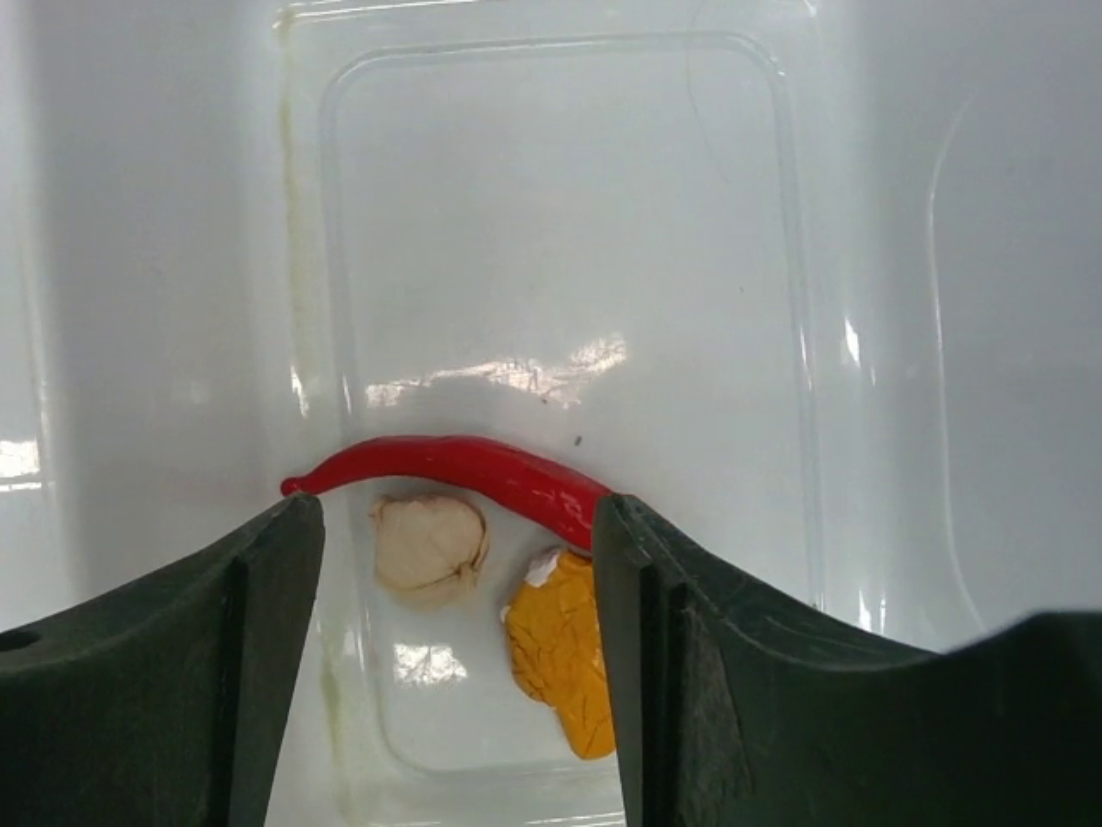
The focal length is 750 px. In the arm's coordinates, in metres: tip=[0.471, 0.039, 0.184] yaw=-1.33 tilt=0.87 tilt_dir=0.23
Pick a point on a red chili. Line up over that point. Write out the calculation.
Red chili: pixel (553, 495)
Going straight down, the gripper lands at: (462, 461)
Gap right in the image ≈ 0.036 m
Gap up in the image ≈ -0.013 m
Image right, in the arm's axes = (cos(yaw), sin(yaw)) = (cos(-1.33), sin(-1.33)) = (0.238, -0.971)
Image up, in the arm's axes = (-sin(yaw), cos(yaw)) = (0.971, 0.238)
Move = gap right · image right + gap up · image up = 0.036 · (0.238, -0.971) + (-0.013) · (0.971, 0.238) = (-0.004, -0.038) m
New position = tip + move = (0.471, 0.039) + (-0.004, -0.038) = (0.467, 0.001) m
Distance to move = √((-0.004)² + (-0.038)²) = 0.038 m
Lined up before the move (within 0.02 m)? 0.038 ≥ 0.02, so no
